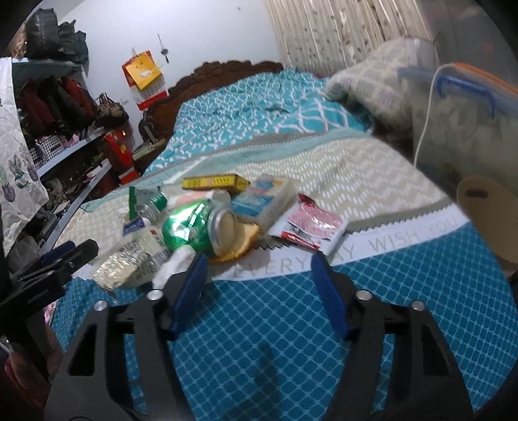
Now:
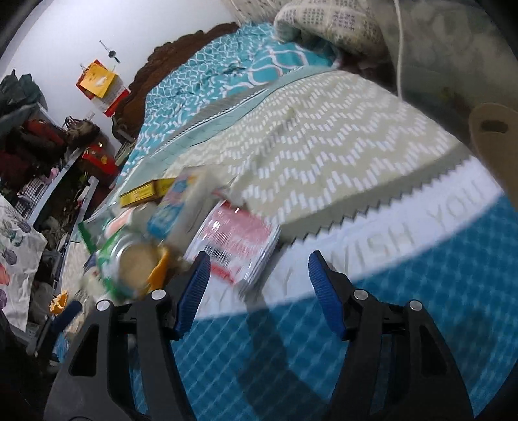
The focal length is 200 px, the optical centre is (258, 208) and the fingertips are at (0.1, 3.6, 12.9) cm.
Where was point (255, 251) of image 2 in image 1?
[331, 233]
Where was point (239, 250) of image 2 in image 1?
[318, 232]
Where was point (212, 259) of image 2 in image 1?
[296, 236]
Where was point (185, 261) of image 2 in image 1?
[268, 236]
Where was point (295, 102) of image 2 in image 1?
[345, 154]
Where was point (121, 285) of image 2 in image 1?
[216, 243]
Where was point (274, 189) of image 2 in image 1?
[335, 204]
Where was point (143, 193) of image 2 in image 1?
[220, 182]
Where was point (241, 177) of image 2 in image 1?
[311, 192]
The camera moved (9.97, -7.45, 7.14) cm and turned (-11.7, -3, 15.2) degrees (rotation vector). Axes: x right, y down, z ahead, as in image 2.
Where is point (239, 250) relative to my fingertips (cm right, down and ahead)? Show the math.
Match in image 1: (318, 232)
Lens distortion: small
With the camera's turn undone = (318, 232) rotated by (11.7, 3, -15.2) degrees = (329, 173)
Parallax in x = 329 - 239 = 90 px
Pixels from centre = 329 - 258 = 71 px
Depth = (focal length · move right - pixels from centre · move ahead) / parallax = (200 · 9.97 - 71 · 7.14) / 90 = (1994 - 506.94) / 90 = 1487.06 / 90 = 16.5 cm
Right of the camera = (x - centre x) · depth / focal length = (239 - 258) · 16.5 / 200 = -1.6 cm
Down from the camera = (y - centre y) · depth / focal length = (250 - 208) · 16.5 / 200 = 3.5 cm
Offset = (right, down, depth) - fingertips = (-1.6, 3.5, 16.5) - (0.1, 3.6, 12.9) = (-1.7, -0.1, 3.6) cm
Would closing now pinch that exact spot? no
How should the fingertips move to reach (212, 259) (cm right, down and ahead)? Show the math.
Match in image 1: (296, 236)
Lens distortion: small
With the camera's turn undone = (296, 236) rotated by (11.7, 3, -15.2) degrees = (307, 183)
Parallax in x = 307 - 212 = 95 px
Pixels from centre = 307 - 258 = 49 px
Depth = (focal length · move right - pixels from centre · move ahead) / parallax = (200 · 9.97 - 49 · 7.14) / 95 = (1994 - 349.86) / 95 = 1644.14 / 95 = 17.3 cm
Right of the camera ≈ -4.1 cm
Down from the camera ≈ 4.6 cm
Offset = (right, down, depth) - fingertips = (-4.1, 4.6, 17.3) - (0.1, 3.6, 12.9) = (-4.2, 1.0, 4.4) cm
Would closing now pinch that exact spot? no
